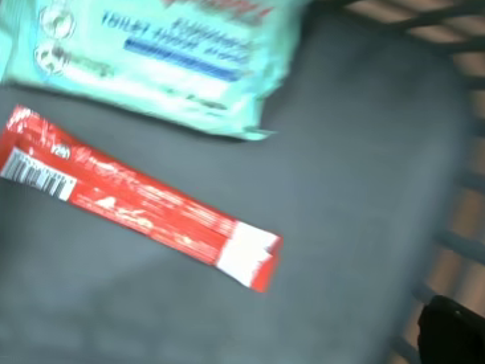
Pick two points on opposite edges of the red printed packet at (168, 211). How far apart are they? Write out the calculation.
Actual size ~ 15.5 cm
Edges: (0, 136), (276, 259)
Apparent size = sqrt((276 - 0)**2 + (259 - 136)**2) = 302 px
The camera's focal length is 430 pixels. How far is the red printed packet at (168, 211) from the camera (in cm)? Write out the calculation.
Distance = focal length * actual size / apparent size = 430 * 15.5 / 302 = 22.1 cm
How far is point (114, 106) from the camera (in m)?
0.207
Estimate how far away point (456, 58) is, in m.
0.214
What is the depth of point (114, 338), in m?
0.234
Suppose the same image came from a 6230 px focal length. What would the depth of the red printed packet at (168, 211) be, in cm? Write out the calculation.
Distance = focal length * actual size / apparent size = 6230 * 15.5 / 302 = 319.8 cm
